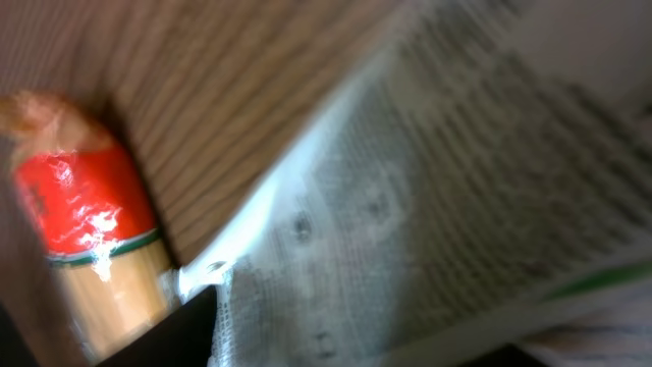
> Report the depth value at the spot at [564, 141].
Roughly 7 centimeters from the viewpoint.
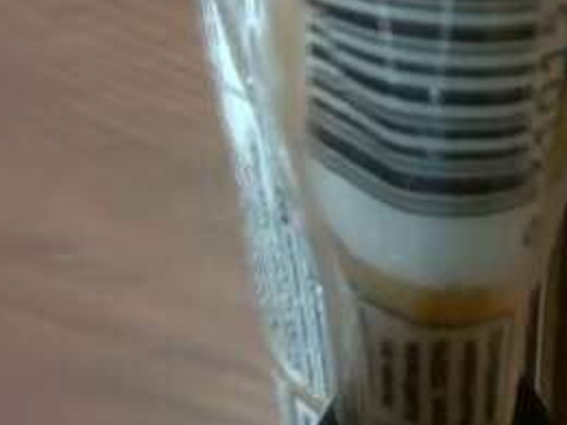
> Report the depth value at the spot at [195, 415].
Roughly 20 centimeters from the viewpoint.
